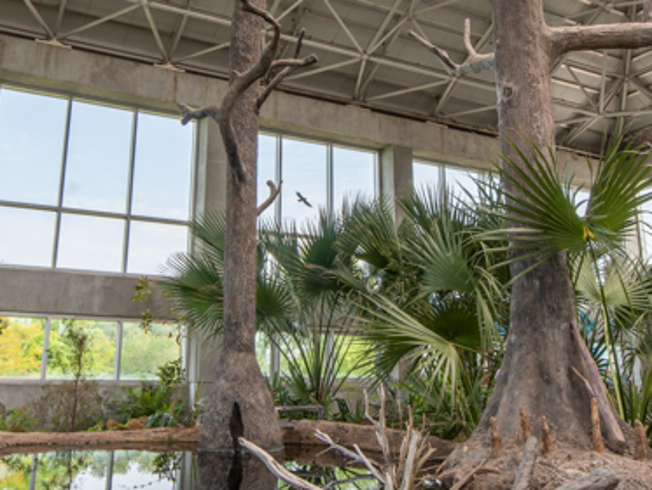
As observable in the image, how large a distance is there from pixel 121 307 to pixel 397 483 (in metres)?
9.18

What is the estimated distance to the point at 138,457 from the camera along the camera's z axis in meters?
6.74

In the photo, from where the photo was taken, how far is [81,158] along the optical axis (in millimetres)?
12077

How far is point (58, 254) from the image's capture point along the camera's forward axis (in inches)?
455

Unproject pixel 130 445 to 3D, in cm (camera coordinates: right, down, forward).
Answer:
(-224, 224, 774)

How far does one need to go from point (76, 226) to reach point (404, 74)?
25.4 ft

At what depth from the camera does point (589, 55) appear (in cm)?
1525

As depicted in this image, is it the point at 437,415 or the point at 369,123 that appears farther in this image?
the point at 369,123

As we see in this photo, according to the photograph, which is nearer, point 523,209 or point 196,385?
point 523,209

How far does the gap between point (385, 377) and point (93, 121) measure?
9.66 meters

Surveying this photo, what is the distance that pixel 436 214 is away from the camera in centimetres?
531

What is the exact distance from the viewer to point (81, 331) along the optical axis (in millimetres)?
11459

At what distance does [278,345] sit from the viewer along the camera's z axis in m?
8.72

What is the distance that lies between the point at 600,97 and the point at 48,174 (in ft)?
39.5

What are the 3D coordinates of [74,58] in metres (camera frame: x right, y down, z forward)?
(-4.60, -3.39, 11.90)

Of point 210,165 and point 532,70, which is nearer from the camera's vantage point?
point 532,70

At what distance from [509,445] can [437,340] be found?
0.89 meters

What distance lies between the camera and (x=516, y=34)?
384 centimetres

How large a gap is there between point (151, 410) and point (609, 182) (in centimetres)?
837

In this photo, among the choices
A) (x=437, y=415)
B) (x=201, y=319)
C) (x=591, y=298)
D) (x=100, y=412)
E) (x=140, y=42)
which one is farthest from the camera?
(x=140, y=42)

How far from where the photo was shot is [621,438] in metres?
3.05

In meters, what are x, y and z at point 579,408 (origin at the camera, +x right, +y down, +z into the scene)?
(1.12, 0.72, 3.22)

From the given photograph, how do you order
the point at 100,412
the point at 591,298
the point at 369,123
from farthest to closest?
the point at 369,123
the point at 100,412
the point at 591,298
